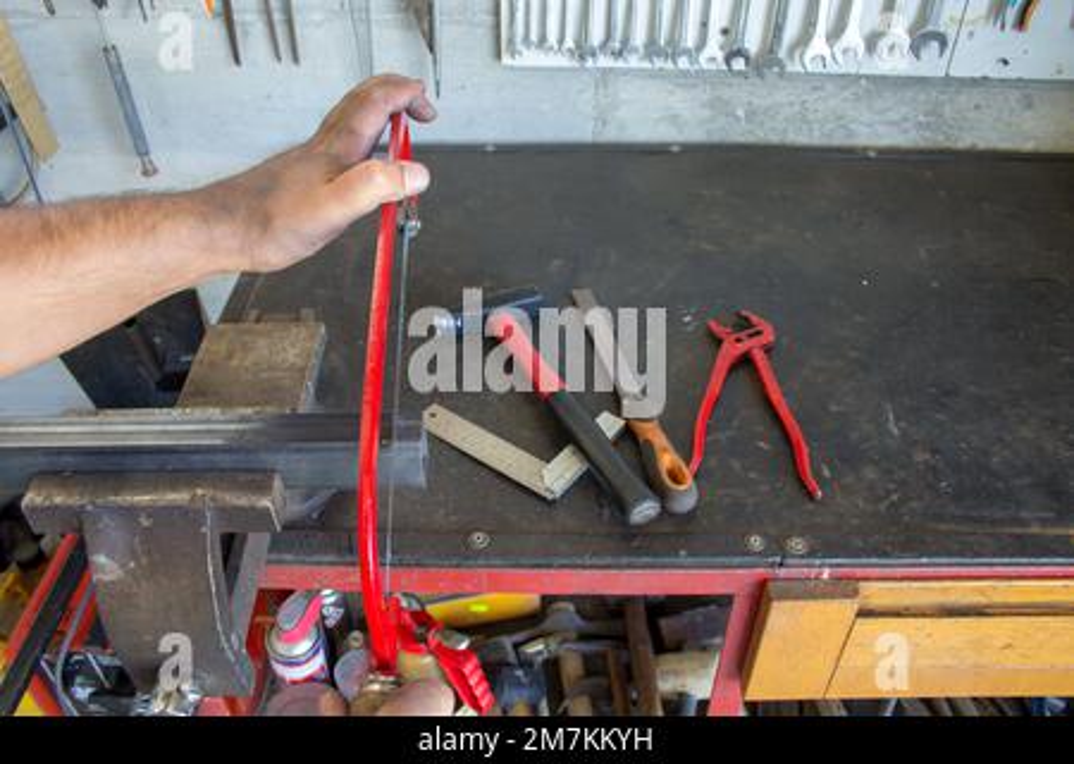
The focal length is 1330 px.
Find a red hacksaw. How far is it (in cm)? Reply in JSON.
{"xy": [378, 602], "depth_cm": 101.2}
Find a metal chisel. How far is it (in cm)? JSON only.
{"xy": [643, 428], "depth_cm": 122.6}
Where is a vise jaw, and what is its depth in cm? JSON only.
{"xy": [189, 521], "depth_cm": 101.7}
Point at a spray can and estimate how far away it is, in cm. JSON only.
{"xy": [299, 641], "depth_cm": 142.4}
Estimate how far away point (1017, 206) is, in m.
1.559
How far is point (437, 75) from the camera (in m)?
1.606
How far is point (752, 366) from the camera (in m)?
1.325
